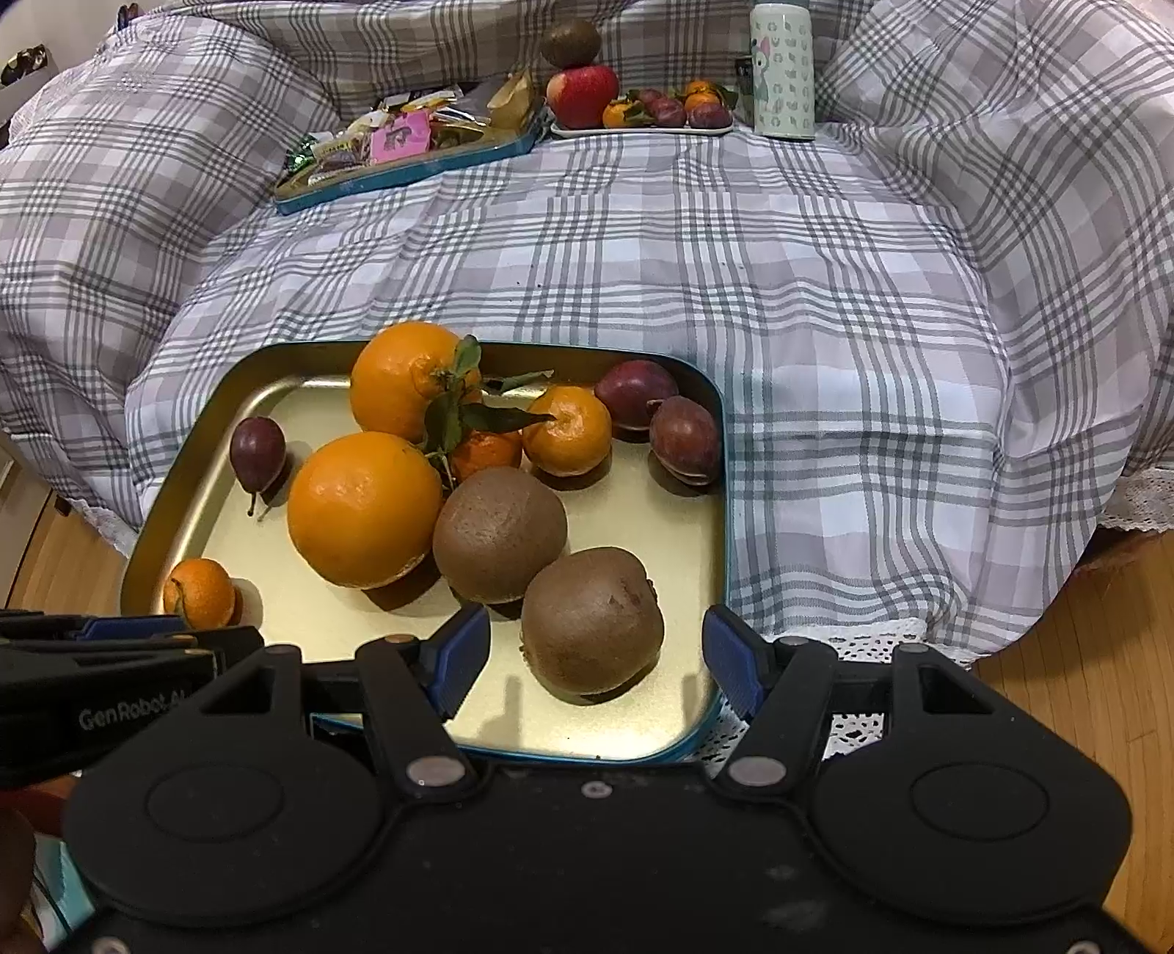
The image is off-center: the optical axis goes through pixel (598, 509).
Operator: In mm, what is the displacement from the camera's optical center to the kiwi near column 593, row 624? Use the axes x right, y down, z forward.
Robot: (-2, 51, 190)
